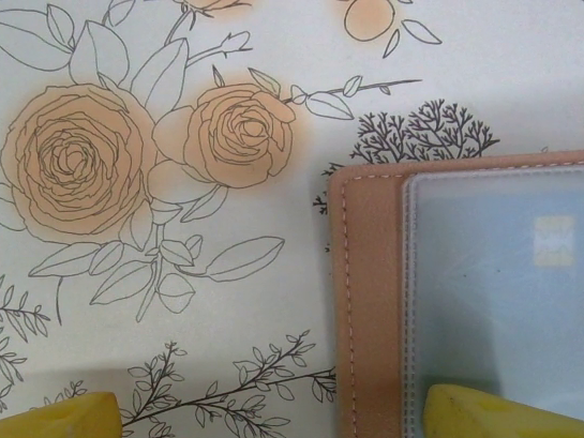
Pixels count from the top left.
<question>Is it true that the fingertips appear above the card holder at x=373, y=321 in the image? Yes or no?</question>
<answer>no</answer>
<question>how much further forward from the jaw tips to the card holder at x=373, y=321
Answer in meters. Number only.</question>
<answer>0.009</answer>
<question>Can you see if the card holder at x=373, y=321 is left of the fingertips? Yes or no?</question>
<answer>no</answer>
